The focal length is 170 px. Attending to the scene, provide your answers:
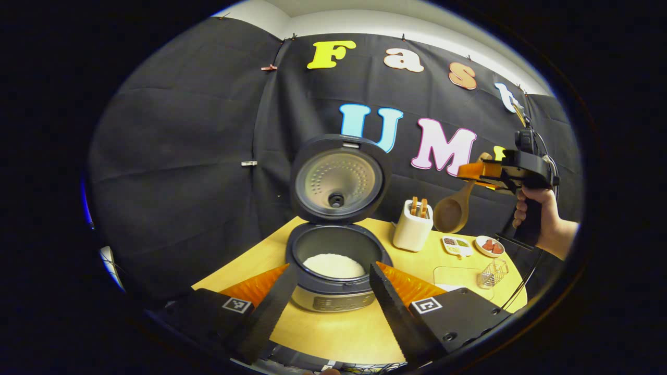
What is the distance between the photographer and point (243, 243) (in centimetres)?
90.4

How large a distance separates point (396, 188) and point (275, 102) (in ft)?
2.910

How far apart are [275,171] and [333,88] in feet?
2.071

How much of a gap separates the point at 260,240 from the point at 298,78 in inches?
47.04

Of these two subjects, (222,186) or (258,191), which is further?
(258,191)

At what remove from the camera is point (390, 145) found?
77.1 centimetres

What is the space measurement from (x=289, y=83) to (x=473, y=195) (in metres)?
1.285

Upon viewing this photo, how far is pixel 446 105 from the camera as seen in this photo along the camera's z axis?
0.621 metres

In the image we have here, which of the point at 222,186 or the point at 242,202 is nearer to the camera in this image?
the point at 222,186

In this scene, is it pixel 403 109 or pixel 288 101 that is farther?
pixel 288 101

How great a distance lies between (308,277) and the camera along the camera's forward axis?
0.855ft

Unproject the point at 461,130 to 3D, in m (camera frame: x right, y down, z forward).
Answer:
(0.672, -0.356, 0.635)

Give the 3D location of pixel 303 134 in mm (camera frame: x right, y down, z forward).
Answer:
(-166, -343, 842)

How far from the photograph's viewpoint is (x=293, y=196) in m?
0.380

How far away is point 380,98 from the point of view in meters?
0.717

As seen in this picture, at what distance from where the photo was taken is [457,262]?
47.4 centimetres

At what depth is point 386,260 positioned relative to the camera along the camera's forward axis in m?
0.320

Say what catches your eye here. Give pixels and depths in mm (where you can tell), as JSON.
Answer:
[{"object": "rice cooker", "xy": [334, 291], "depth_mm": 235}, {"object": "white toaster", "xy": [413, 231], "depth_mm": 539}, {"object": "wooden spoon", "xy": [451, 213]}, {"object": "small divided dish", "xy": [456, 245], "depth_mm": 574}, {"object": "clear flat container", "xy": [458, 276]}, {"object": "clear rack", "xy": [492, 274]}]
